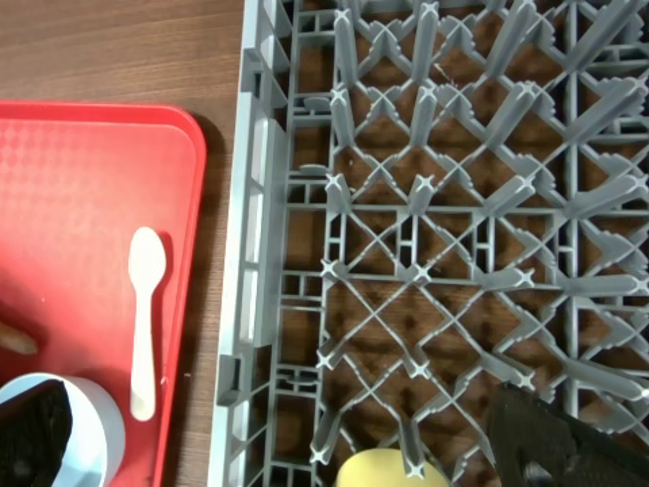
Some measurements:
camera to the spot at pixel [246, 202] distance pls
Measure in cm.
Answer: Approximately 26.1 centimetres.
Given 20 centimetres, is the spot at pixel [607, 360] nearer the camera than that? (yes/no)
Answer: No.
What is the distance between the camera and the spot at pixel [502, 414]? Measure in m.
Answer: Approximately 0.095 metres.
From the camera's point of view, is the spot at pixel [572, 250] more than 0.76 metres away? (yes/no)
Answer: No.
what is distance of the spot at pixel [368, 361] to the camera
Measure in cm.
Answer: Approximately 33.3 centimetres.
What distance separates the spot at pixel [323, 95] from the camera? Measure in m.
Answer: Approximately 0.341 metres.
